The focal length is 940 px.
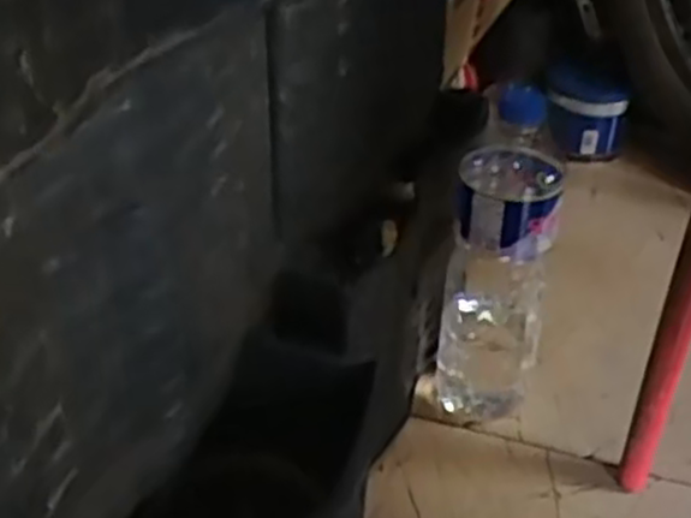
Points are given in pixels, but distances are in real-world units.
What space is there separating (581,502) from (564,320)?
220 mm

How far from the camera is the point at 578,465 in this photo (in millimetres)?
716

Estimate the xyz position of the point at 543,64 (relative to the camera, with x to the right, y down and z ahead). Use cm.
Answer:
(26.1, -25.7, 120.8)

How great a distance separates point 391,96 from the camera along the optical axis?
2.134 ft

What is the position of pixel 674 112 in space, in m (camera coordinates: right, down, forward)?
(0.400, -0.179, 1.095)

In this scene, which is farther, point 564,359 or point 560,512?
point 564,359

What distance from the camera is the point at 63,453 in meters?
0.38

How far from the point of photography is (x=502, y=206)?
63.7cm

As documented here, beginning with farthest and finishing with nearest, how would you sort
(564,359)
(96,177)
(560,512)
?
1. (564,359)
2. (560,512)
3. (96,177)

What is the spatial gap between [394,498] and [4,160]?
513 millimetres

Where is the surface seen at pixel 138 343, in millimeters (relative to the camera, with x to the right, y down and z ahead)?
(-83, 34, 403)

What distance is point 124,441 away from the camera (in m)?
0.41

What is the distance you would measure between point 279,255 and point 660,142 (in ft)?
2.38

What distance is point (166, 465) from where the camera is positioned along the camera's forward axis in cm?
43.9

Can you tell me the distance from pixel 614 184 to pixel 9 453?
847mm

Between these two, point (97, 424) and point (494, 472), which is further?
point (494, 472)

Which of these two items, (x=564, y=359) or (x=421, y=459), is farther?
(x=564, y=359)

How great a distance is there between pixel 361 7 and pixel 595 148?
0.62 metres

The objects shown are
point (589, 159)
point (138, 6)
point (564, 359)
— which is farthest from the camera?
point (589, 159)

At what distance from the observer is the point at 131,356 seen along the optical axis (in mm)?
400

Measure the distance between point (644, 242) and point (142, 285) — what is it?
696mm

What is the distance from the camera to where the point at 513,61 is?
45.14 inches

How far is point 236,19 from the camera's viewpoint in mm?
314
